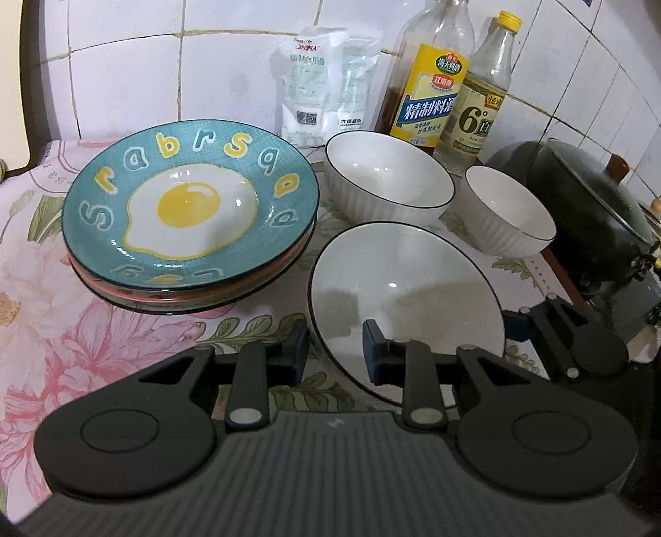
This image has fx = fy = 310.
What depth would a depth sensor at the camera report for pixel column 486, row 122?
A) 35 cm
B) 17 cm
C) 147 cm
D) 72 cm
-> A
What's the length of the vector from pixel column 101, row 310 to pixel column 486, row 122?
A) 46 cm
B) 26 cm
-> A
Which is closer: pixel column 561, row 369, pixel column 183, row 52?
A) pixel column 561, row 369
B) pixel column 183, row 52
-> A
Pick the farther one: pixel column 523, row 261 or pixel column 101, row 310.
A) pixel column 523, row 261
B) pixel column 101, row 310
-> A
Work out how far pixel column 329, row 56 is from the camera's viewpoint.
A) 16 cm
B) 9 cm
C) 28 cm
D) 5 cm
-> C
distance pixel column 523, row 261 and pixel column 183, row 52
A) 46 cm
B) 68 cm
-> A
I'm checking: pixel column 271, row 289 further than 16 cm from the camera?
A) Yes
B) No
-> A
